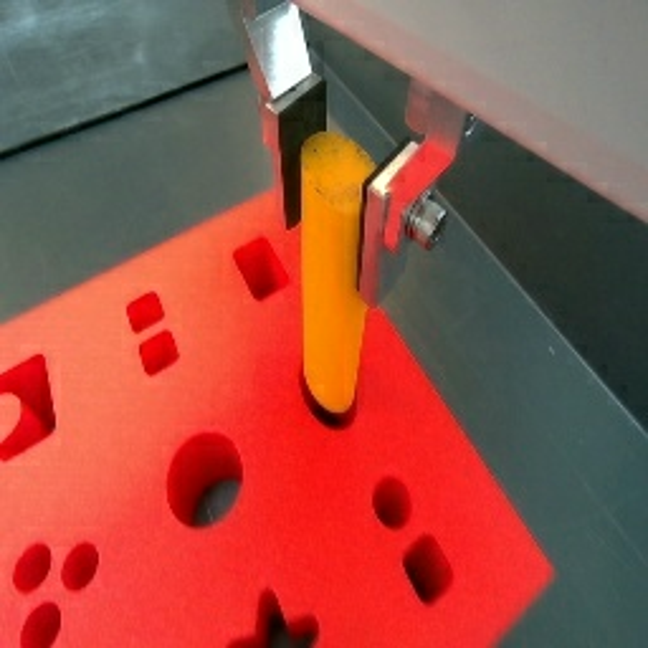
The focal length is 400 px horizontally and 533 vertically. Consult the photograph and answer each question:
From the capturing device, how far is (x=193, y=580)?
16.5 centimetres

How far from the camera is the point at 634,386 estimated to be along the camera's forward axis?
25.3 cm

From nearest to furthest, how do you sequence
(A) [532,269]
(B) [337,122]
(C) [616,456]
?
(C) [616,456], (A) [532,269], (B) [337,122]

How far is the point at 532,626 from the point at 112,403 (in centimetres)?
23.4

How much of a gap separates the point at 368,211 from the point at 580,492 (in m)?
0.212

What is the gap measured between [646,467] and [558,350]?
7.2 centimetres

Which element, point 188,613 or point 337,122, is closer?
point 188,613

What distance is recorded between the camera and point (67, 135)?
0.383 m

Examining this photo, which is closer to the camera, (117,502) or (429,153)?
(429,153)

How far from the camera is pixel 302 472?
18.7 centimetres

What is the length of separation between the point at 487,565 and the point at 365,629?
0.187ft

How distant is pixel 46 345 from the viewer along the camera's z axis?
0.709 ft

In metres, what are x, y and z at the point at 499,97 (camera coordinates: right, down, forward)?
(0.032, -0.029, 0.067)

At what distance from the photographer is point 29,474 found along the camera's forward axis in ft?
0.602

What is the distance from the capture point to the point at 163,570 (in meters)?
0.166

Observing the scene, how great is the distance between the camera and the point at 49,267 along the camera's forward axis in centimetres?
30.7

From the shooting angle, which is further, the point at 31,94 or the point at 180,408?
the point at 31,94

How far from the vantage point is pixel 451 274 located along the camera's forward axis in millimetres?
310

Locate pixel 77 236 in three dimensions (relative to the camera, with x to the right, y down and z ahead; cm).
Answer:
(-19.7, -5.4, 32.2)

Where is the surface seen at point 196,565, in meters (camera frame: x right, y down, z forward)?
(-0.052, 0.078, 0.168)

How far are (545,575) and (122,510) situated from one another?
18.7 cm

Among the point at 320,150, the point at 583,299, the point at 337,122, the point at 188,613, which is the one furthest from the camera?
the point at 337,122

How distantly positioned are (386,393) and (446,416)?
3.2cm
